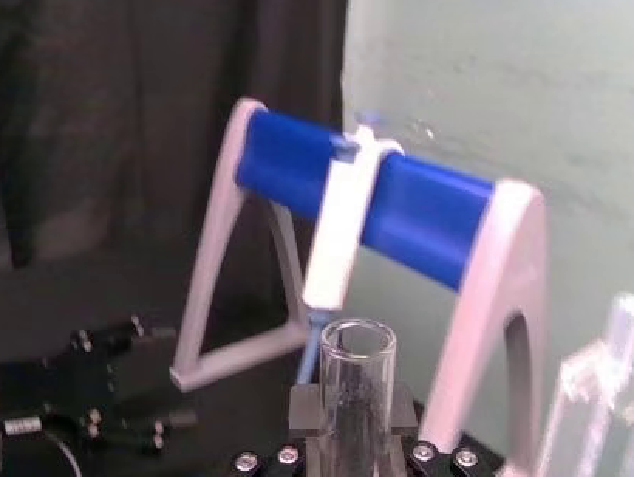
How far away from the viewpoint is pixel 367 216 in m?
0.435

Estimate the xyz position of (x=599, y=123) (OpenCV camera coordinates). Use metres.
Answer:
(0.329, -0.135, 0.708)

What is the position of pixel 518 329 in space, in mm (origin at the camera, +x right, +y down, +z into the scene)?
(133, 60, 408)

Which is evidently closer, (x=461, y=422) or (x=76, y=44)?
(x=461, y=422)

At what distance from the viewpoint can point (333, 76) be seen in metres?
0.937

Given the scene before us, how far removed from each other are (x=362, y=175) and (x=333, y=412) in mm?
281

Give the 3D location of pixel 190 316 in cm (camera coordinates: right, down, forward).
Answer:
(-12.3, 7.6, 59.4)

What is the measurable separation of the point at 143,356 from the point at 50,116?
343mm

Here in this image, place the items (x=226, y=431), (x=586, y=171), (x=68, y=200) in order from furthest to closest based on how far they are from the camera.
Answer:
(x=68, y=200)
(x=586, y=171)
(x=226, y=431)

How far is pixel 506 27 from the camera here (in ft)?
2.501

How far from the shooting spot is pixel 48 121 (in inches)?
30.21

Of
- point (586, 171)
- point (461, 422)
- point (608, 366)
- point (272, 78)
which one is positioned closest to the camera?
point (608, 366)

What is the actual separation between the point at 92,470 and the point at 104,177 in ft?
1.491

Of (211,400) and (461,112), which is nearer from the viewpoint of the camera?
(211,400)

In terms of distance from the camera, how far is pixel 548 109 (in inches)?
29.52

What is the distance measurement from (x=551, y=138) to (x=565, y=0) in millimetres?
163

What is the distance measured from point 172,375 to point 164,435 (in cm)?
19.4

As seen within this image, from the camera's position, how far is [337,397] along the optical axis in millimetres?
142

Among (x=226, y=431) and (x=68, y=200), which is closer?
(x=226, y=431)

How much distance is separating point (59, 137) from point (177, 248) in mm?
229

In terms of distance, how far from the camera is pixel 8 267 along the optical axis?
80.7 centimetres

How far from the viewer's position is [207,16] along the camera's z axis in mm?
832

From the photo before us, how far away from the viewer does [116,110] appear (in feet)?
2.676
